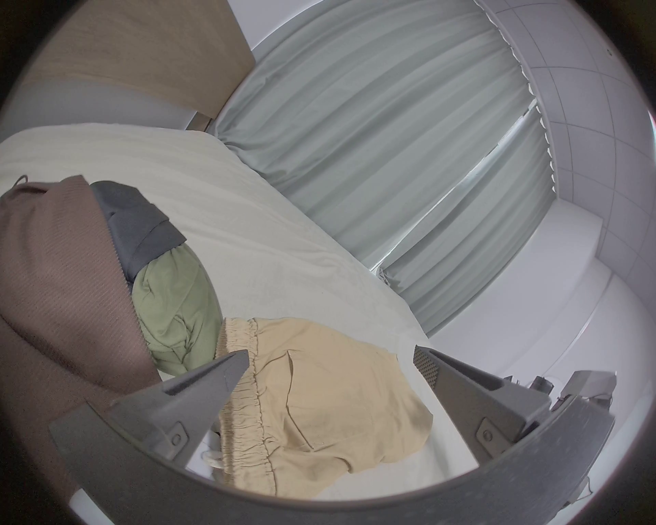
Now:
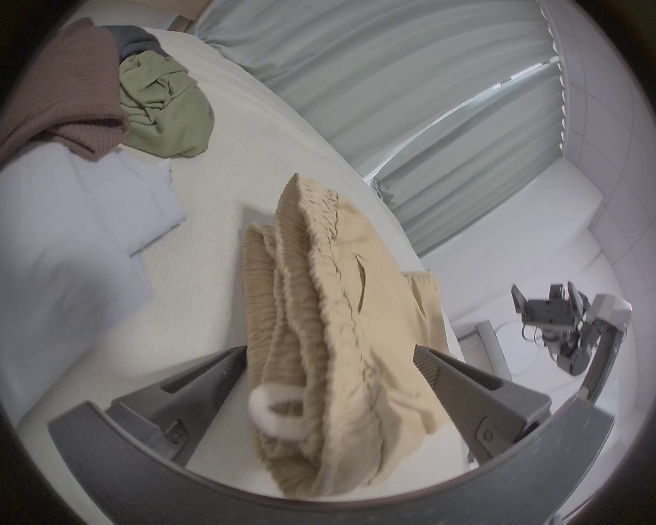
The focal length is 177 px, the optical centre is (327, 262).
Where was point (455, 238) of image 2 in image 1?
[466, 309]
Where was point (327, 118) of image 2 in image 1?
[334, 218]
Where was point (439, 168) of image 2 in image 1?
[442, 249]
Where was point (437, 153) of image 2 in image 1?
[437, 236]
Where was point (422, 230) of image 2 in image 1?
[432, 307]
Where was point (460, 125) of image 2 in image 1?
[456, 205]
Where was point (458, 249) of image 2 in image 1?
[471, 320]
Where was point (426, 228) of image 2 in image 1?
[436, 305]
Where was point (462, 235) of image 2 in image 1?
[473, 305]
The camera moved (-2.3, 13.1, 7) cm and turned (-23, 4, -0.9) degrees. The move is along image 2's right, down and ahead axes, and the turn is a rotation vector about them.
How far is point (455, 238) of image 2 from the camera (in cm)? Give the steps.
In image 1: (466, 309)
Lens distortion: too large to triangulate
Depth by eye ≈ 182.5 cm
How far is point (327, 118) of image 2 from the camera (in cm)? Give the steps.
In image 1: (334, 218)
Lens distortion: too large to triangulate
Depth by eye ≈ 85.9 cm
